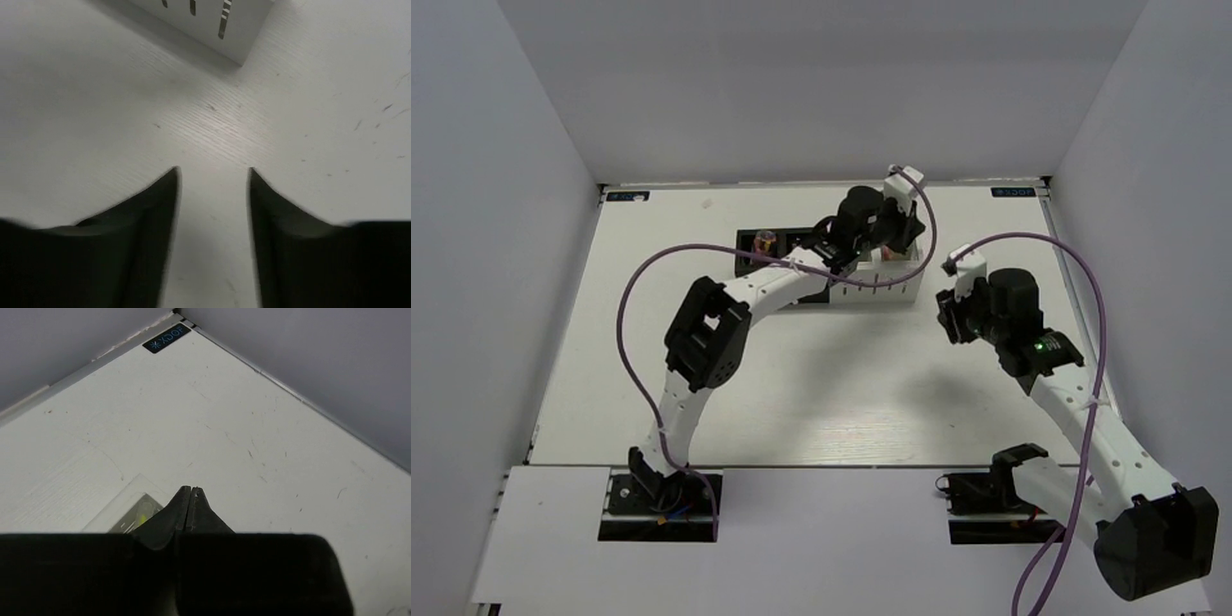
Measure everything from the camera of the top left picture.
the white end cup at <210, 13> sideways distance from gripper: 7 mm left
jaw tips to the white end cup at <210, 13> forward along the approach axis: 155 mm
